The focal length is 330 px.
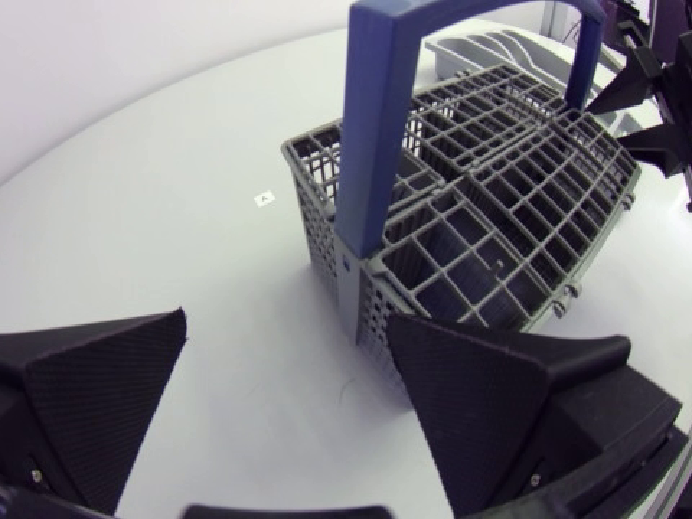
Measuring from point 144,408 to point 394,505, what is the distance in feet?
0.583

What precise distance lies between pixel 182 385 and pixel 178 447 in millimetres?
48

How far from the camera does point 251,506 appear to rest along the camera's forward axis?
16.2 cm

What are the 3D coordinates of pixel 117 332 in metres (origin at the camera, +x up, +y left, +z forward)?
(-0.018, 0.051, 0.060)

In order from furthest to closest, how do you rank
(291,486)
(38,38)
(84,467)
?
(38,38), (291,486), (84,467)

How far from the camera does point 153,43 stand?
1.296ft

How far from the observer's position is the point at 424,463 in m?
0.182

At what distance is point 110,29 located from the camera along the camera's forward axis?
32.5 centimetres

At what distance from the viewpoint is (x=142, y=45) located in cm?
38.4

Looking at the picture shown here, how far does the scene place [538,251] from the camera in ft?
0.396

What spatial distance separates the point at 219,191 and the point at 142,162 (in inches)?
5.57

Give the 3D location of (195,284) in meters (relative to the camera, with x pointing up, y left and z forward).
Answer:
(-0.023, 0.124, 0.251)

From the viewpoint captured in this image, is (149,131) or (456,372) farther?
(149,131)

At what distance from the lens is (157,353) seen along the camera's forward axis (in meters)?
0.078

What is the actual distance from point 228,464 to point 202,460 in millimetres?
19

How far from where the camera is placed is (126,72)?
40.1 centimetres

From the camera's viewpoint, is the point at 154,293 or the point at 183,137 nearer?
the point at 154,293

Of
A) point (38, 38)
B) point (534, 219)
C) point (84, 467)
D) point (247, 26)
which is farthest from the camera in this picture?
point (247, 26)

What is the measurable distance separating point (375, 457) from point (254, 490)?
0.081 metres

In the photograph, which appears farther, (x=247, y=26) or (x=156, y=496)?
(x=247, y=26)

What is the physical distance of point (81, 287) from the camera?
243mm

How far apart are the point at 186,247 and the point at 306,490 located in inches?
8.93

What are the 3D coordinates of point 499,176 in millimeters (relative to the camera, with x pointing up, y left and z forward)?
(40, -80, 150)
